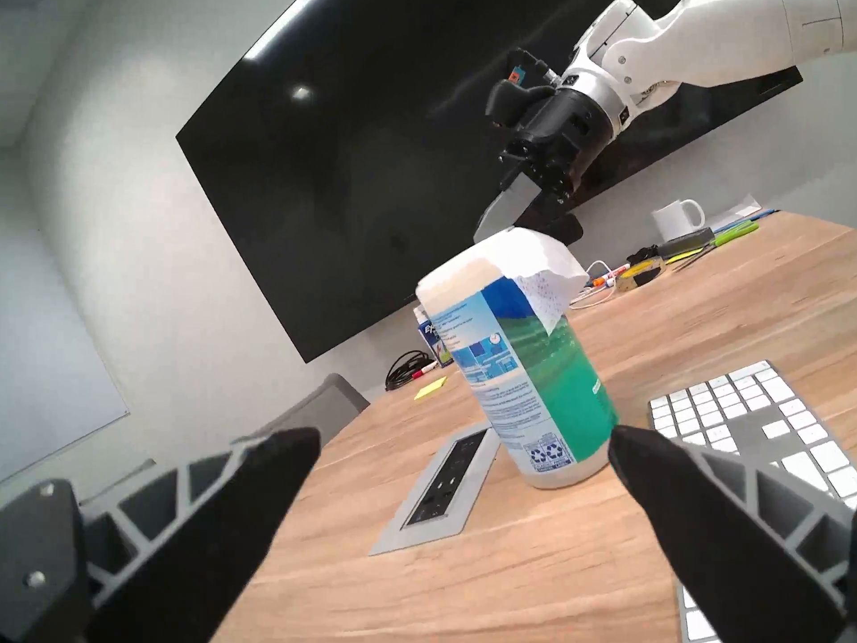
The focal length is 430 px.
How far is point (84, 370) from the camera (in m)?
2.045
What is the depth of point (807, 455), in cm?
23.7
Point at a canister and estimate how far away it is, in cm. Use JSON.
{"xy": [530, 374], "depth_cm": 34.4}
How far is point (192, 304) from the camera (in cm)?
177.0
